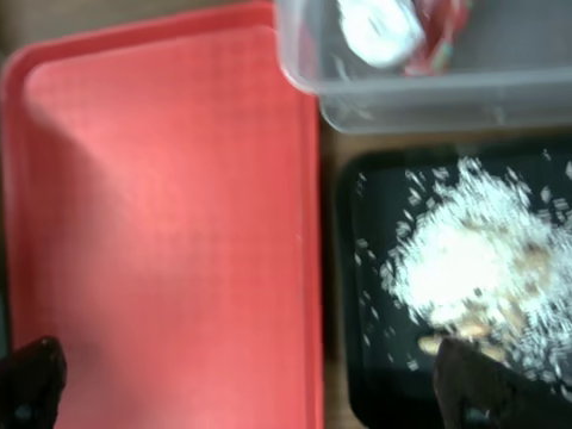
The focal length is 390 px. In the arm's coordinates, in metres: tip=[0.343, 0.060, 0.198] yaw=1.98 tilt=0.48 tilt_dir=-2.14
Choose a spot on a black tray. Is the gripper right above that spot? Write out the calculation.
Black tray: pixel (391, 389)
Where the gripper would land: (325, 250)
Gap right in the picture ≈ 0.049 m
Gap up in the picture ≈ -0.102 m
Picture right, in the arm's axes = (cos(yaw), sin(yaw)) = (cos(1.98), sin(1.98)) = (-0.398, 0.917)
Picture up, in the arm's axes = (-sin(yaw), cos(yaw)) = (-0.917, -0.398)
Move = gap right × picture right + gap up × picture up = 0.049 × (-0.398, 0.917) + (-0.102) × (-0.917, -0.398) = (0.074, 0.086) m
Target = tip + move = (0.343, 0.060) + (0.074, 0.086) = (0.417, 0.146) m
Length of the move = √(0.074² + 0.086²) = 0.113 m
Lined up (within 0.02 m)? 0.113 ≥ 0.02, so no
